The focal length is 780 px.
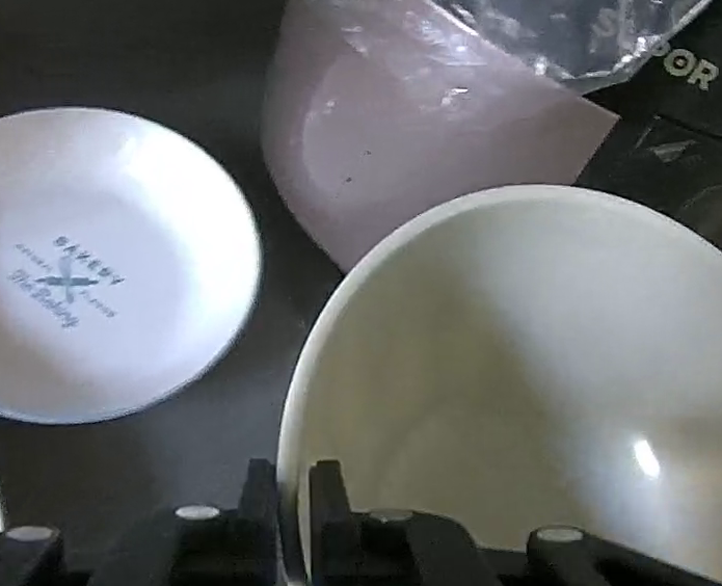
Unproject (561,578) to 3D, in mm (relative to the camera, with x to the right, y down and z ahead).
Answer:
(24, 34, 85)

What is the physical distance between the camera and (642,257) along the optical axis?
0.197 metres

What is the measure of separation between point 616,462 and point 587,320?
1.77 inches

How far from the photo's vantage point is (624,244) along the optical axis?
196 millimetres

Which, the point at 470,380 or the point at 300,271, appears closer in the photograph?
the point at 470,380

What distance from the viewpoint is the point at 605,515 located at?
8.38 inches

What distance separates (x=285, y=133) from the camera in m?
0.377

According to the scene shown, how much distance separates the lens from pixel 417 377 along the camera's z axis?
0.200 meters

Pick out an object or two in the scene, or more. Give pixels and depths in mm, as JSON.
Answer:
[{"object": "large white bowl", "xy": [565, 423], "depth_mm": 218}]

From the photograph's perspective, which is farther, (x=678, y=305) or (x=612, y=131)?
(x=612, y=131)

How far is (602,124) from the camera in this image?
0.841ft

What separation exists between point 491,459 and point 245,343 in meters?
0.183

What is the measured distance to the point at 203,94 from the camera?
45.2cm

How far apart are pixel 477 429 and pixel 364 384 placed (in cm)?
4.9

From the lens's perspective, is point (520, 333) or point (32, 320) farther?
point (32, 320)

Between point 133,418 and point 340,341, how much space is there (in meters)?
0.197

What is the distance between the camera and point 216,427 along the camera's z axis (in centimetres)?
34.0

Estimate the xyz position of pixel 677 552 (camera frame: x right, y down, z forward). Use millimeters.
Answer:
(93, 74, 200)
